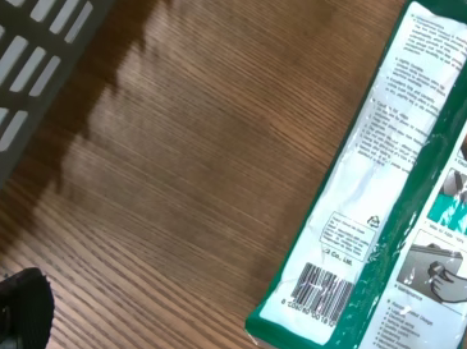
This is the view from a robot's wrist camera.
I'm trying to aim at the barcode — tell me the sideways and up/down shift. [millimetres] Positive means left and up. (-33, -132)
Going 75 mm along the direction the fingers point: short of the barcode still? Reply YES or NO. YES
